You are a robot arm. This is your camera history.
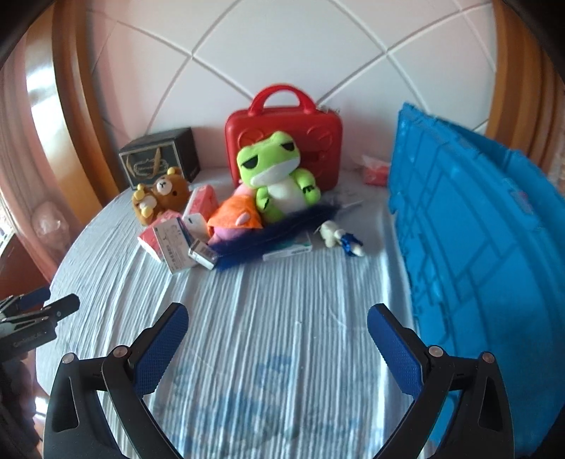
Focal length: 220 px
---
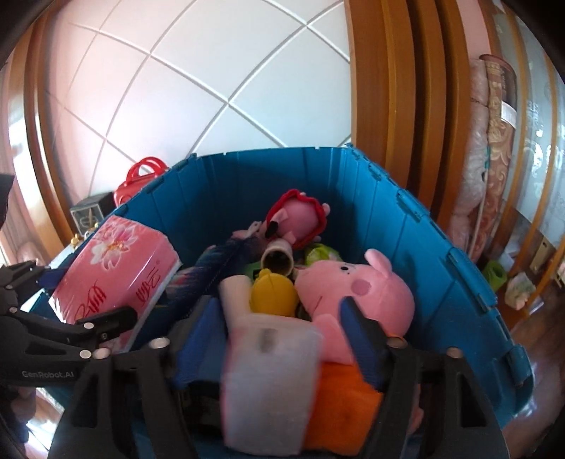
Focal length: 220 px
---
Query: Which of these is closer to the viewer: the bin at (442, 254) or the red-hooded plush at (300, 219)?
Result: Going with the bin.
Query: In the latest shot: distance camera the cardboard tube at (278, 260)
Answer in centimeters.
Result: Estimated at 30.2 cm.
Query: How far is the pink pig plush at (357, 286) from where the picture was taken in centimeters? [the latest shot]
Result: It's about 17.3 cm away.
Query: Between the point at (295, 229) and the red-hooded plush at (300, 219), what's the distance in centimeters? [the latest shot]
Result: It's about 1.9 cm.
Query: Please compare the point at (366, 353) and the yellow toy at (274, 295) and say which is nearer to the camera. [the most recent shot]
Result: That's the point at (366, 353).
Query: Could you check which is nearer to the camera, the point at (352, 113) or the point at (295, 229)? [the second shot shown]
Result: Should be the point at (295, 229).
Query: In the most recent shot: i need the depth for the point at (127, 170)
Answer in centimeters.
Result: 74.6 cm or so.
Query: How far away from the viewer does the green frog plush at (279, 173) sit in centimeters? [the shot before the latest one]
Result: Close to 42.0 cm.
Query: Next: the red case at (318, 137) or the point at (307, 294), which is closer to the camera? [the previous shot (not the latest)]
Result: The point at (307, 294) is closer.
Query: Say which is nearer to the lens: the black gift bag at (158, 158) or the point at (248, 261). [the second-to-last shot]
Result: The point at (248, 261) is closer.
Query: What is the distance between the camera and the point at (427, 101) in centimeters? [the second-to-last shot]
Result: Its depth is about 46.8 cm.
